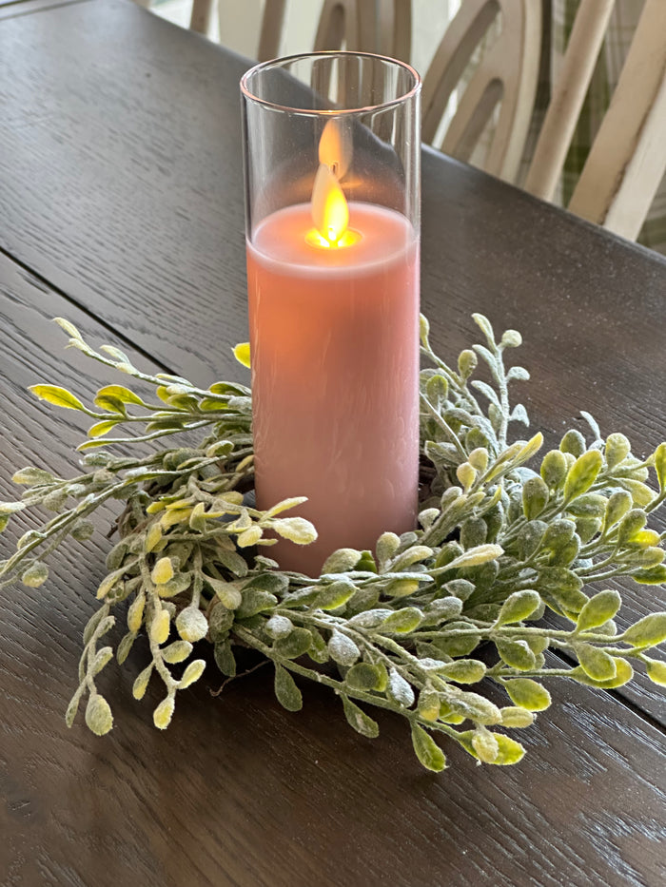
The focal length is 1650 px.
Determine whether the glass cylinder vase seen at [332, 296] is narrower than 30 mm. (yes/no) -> no
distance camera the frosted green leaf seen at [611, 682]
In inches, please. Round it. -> about 25 in
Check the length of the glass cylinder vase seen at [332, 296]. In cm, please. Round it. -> about 22 cm
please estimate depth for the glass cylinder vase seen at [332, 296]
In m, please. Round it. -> about 0.68 m
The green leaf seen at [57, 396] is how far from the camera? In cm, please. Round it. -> about 74 cm
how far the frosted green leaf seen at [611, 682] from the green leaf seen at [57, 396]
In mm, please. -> about 276 mm
